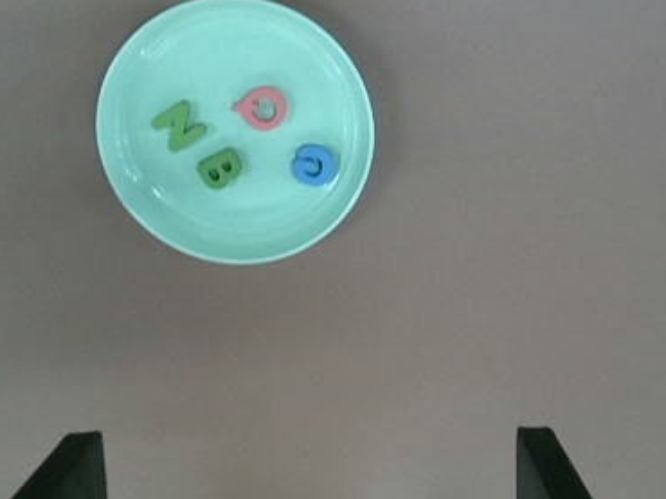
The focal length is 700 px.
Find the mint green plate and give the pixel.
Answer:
(236, 49)

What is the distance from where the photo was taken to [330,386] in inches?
24.14

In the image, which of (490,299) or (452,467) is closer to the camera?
(490,299)

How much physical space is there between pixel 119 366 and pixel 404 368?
24.1cm

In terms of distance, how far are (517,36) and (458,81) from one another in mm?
53

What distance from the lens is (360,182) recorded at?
0.509 meters

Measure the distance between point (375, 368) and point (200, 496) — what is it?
0.209 metres

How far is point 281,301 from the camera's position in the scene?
58.0cm

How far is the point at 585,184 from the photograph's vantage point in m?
0.535

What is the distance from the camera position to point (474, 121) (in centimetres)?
51.5

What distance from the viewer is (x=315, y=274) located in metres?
0.570

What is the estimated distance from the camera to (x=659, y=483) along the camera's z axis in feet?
2.150

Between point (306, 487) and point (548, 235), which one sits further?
point (306, 487)

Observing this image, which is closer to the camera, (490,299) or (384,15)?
(384,15)

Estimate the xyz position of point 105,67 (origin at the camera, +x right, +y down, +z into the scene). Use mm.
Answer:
(-165, -133, 501)

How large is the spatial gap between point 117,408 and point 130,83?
11.39 inches

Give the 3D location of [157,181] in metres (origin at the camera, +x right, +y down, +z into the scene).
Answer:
(-0.133, -0.053, 0.530)

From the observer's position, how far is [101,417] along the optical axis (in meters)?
0.628
